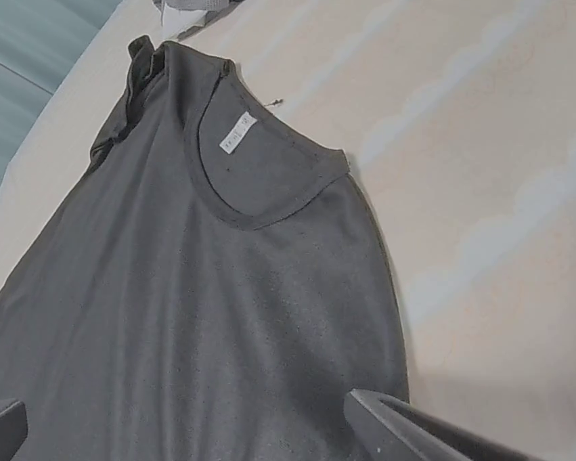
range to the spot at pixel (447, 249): 14.1 cm
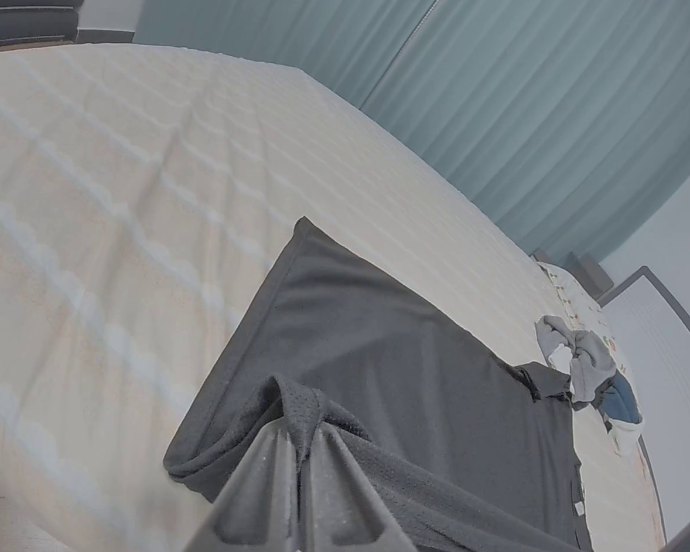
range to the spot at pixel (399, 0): 121.2 cm
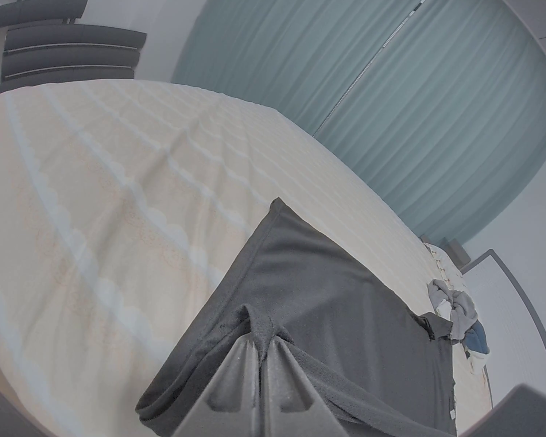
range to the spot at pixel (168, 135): 26.2 cm
